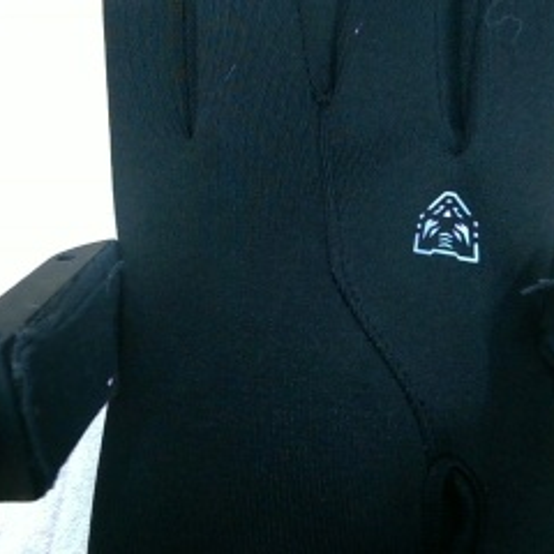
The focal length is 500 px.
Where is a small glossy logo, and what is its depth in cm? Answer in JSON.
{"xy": [448, 227], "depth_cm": 9.6}
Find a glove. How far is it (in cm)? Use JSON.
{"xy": [356, 137], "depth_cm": 9.7}
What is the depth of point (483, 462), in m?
0.091
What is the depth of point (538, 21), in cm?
10.2
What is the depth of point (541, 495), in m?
0.091
